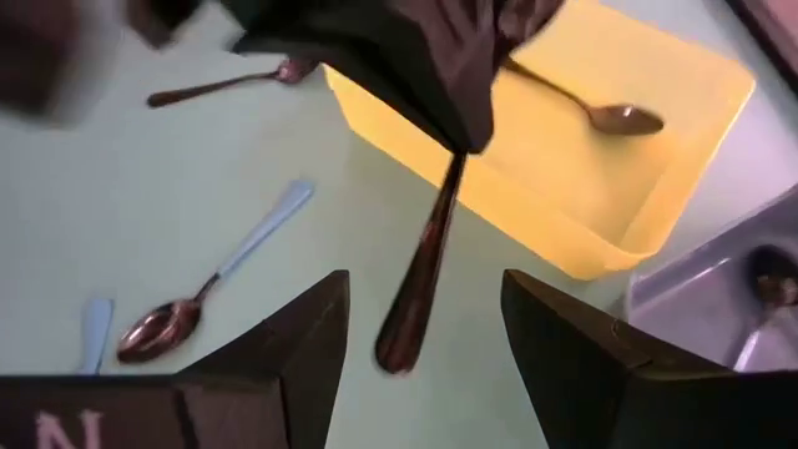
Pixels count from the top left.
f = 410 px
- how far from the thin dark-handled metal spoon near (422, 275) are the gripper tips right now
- 17 millimetres from the fingertips.
